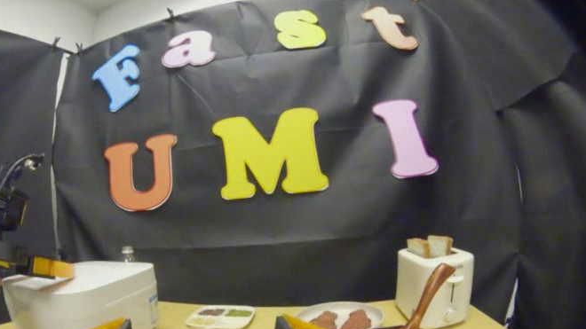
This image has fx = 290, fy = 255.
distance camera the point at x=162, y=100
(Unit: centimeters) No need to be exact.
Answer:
99 centimeters
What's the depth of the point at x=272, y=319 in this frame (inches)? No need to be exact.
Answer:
23 inches
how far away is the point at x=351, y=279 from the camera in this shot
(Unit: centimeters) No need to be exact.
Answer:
81 centimeters
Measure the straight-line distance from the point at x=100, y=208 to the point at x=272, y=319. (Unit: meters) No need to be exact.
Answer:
0.80 meters
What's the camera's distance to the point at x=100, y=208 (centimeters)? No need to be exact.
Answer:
89 centimeters
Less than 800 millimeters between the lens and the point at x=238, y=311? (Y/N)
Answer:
Y
